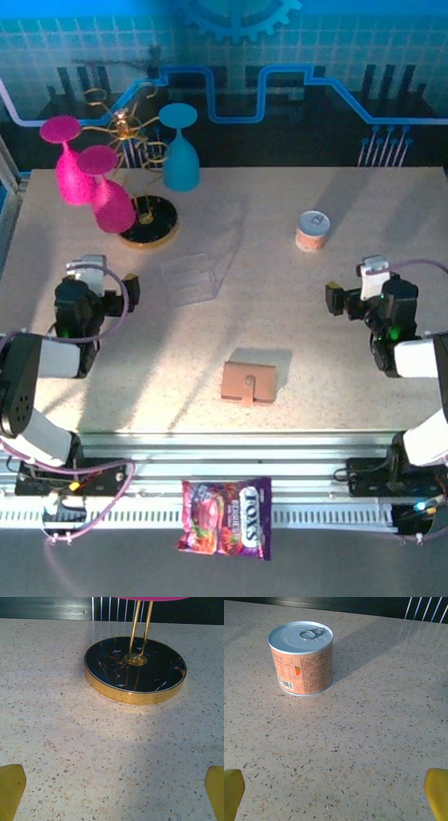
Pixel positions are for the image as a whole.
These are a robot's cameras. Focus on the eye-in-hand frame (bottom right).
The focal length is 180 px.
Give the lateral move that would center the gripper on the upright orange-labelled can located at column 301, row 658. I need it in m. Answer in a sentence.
The lateral offset of the upright orange-labelled can located at column 301, row 658 from the gripper fingertips is 0.033 metres left.
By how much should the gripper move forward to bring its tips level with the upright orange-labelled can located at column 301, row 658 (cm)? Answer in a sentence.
For the fingertips to be even with the upright orange-labelled can located at column 301, row 658, the arm must advance 12.6 centimetres.
